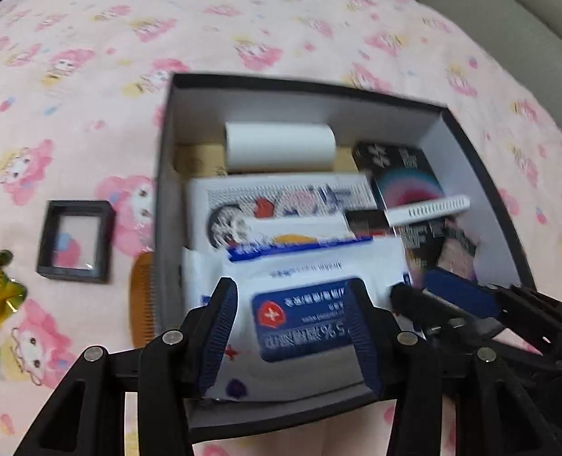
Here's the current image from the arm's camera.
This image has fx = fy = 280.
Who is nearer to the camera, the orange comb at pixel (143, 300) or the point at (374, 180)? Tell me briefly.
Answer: Going with the orange comb at pixel (143, 300).
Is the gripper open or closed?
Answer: Open
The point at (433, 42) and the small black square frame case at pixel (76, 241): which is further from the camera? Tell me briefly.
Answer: The point at (433, 42) is further.
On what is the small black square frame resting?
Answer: The cartoon-print fabric
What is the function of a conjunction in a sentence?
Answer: A conjunction connects words, phrases, or clauses.
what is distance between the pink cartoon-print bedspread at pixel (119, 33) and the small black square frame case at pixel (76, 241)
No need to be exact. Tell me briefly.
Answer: They're about 15 inches apart.
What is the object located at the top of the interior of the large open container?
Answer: A white cylindrical roll
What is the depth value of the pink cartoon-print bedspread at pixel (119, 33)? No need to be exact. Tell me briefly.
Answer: Around 13 inches.
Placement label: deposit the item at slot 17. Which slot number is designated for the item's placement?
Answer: Slot 17
